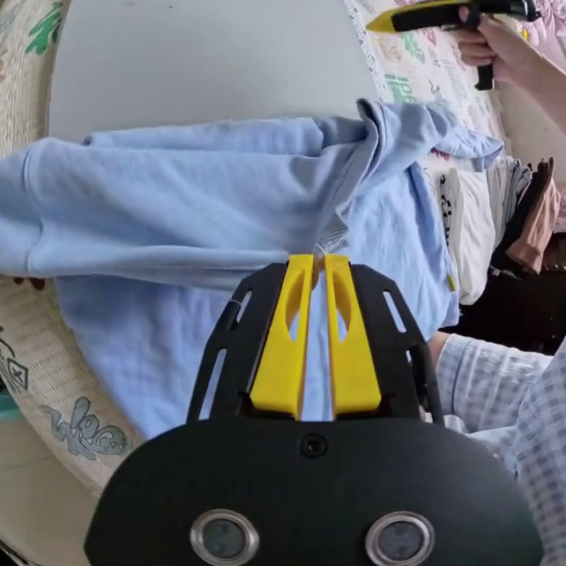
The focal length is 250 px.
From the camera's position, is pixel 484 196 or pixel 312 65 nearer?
pixel 312 65

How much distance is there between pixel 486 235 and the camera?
1.865 ft

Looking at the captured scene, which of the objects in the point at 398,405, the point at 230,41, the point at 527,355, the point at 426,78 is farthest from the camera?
the point at 426,78

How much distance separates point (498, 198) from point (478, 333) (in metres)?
0.616

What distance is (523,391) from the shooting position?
26.5cm

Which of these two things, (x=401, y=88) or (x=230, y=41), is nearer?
(x=230, y=41)

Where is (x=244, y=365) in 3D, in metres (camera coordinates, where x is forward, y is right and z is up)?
(0.076, -0.012, -0.026)

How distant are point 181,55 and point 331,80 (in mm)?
220

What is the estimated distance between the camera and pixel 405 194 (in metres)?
0.372

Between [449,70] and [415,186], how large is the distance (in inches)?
24.60

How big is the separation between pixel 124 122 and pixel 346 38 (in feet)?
1.305

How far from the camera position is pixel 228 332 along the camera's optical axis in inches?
3.39

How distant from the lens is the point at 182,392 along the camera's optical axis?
24.7cm

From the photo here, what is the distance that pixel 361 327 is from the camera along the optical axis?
83 mm

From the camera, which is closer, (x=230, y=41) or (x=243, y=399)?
(x=243, y=399)

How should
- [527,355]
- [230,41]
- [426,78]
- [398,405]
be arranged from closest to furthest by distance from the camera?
[398,405] → [230,41] → [527,355] → [426,78]

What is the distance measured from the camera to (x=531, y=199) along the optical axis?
556 mm

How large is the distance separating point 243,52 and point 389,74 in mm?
327

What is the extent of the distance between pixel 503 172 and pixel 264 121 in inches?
37.90

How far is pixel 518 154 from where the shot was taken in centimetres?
97.1

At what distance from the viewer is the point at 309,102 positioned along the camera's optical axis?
0.277 meters

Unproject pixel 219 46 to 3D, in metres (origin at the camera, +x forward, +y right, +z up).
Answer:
(0.207, -0.089, 0.276)

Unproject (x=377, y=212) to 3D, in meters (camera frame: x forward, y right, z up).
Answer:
(0.341, 0.140, 0.103)
